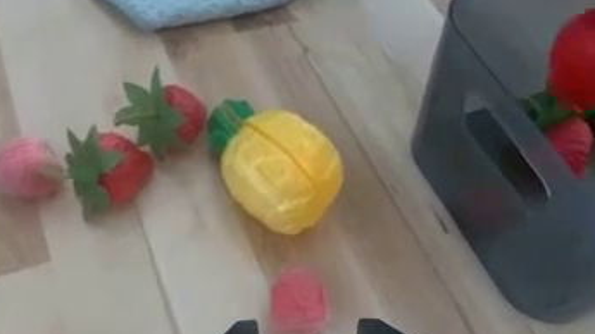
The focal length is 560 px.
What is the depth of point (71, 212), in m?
0.264
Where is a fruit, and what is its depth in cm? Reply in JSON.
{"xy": [278, 155], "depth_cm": 23.6}
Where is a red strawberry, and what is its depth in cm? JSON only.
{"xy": [569, 135], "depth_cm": 27.5}
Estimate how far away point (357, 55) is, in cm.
33.0
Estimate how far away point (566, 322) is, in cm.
25.5
